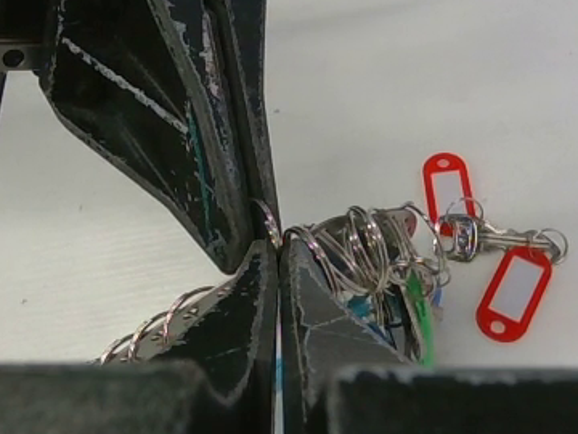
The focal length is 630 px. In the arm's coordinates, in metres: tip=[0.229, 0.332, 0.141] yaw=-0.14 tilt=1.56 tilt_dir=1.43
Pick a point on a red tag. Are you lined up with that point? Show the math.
Red tag: at (519, 283)
Spot straight below the gripper: (314, 426)
Gap right in the picture ≈ 0.093 m
Gap up in the picture ≈ 0.057 m
Picture right, in the arm's axes = (cos(yaw), sin(yaw)) = (cos(-0.14), sin(-0.14)) = (0.990, -0.140)
Picture up, in the arm's axes = (-sin(yaw), cos(yaw)) = (0.140, 0.990)
Move = gap right × picture right + gap up × picture up = 0.093 × (0.990, -0.140) + 0.057 × (0.140, 0.990) = (0.100, 0.043) m
Goal = tip + move = (0.229, 0.332) + (0.100, 0.043) = (0.329, 0.375) m
Length of the move = √(0.100² + 0.043²) = 0.109 m
Lined up (within 0.02 m)? 0.109 ≥ 0.02, so no
